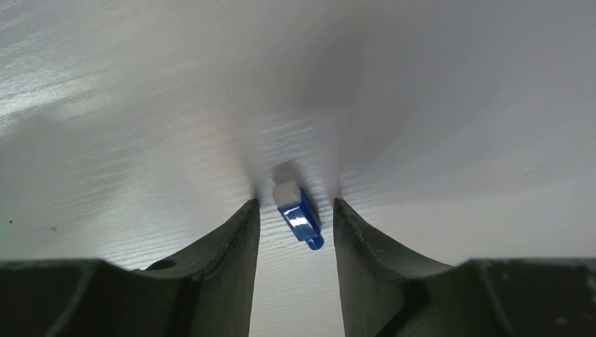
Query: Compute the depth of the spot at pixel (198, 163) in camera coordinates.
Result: 13.9 cm
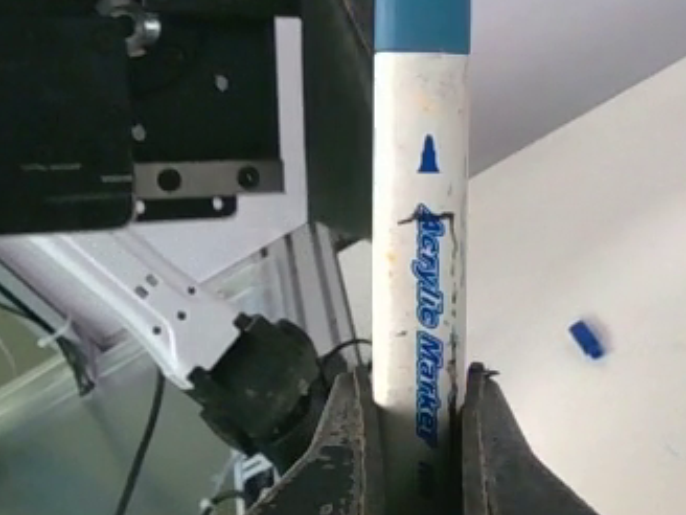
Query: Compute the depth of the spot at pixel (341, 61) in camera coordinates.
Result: 19.4 cm
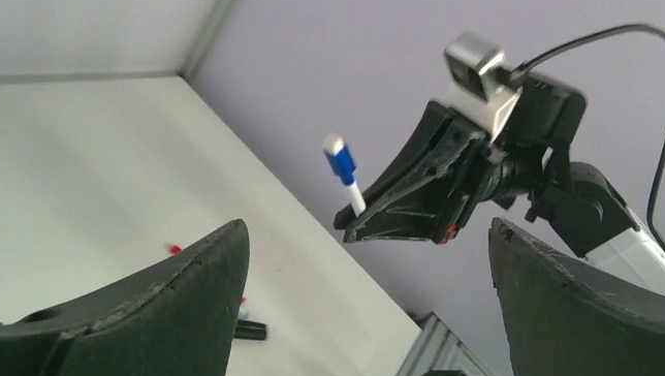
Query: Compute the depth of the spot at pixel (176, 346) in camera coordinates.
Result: 9.8 cm
